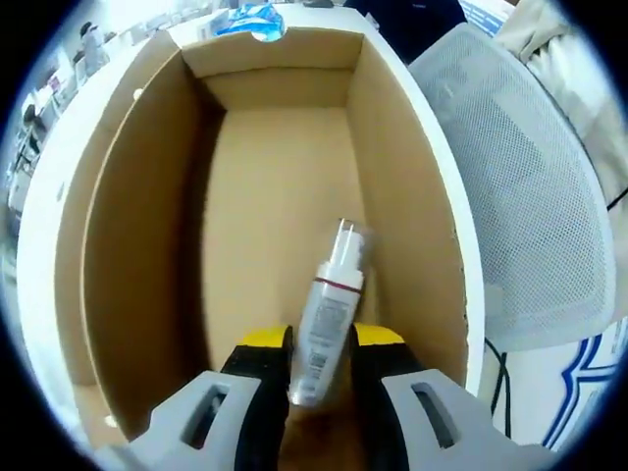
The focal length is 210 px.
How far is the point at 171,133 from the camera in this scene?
109 millimetres

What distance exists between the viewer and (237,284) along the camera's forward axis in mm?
130

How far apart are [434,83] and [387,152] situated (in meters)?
0.265

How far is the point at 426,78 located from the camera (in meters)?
0.237

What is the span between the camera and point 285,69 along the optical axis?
0.135 metres

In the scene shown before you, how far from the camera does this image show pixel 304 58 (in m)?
0.126

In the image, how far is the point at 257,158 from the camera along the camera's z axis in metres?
0.158

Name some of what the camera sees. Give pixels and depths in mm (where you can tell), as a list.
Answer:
- clear cap (346, 249)
- brown cardboard shoe box (275, 196): 150 mm

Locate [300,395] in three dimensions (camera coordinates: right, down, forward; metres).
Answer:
(-0.011, 0.086, 0.085)

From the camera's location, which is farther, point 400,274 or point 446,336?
point 400,274

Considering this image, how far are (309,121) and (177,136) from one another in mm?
120

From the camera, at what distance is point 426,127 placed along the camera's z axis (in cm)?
7.6

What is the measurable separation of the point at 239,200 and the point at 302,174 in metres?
0.053

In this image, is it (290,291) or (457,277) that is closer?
(457,277)

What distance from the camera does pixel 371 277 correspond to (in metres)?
0.142

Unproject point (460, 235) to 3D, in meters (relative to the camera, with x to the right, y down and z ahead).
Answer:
(0.051, 0.001, 0.064)

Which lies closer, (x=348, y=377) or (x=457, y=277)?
(x=457, y=277)

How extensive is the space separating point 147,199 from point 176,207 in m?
0.033
